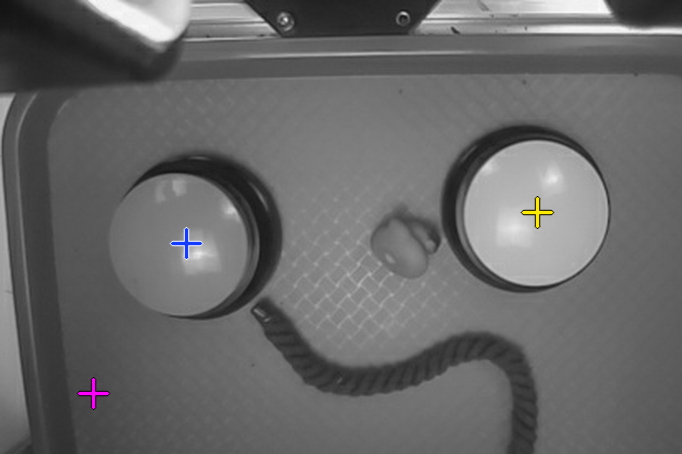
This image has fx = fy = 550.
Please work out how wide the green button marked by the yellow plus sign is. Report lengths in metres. 0.074
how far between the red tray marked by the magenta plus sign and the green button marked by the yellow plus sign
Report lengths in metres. 0.275
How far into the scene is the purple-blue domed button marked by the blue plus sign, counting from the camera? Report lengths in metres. 0.265
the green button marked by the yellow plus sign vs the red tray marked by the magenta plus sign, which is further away red tray
